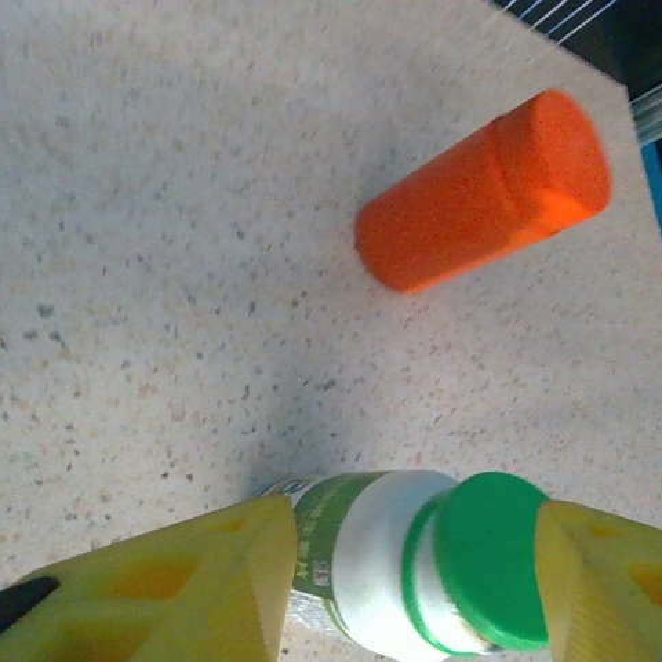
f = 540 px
<question>In this photo, which edge of the white bottle at (417, 562) faces toward the orange bottle at (527, 175): left or right?</question>
<answer>Right.</answer>
<question>If a marble started at the orange bottle at (527, 175) and rolled straight toward the left edge of the photo, would it cross the photo's centre line?</question>
<answer>Yes.</answer>
<question>Would a stick that only spans the distance from the camera to the orange bottle at (527, 175) be long enough to touch the white bottle at (417, 562) from the camera?</question>
<answer>Yes.</answer>
<question>Using top-left origin pixel coordinates, which of the orange bottle at (527, 175) or the white bottle at (417, 562) has the maximum vertical coordinate?</question>
<answer>The white bottle.</answer>
<question>In a selfie-style mirrored version of this photo, is the green cap at (484, 527) on the right side?</question>
<answer>No.</answer>
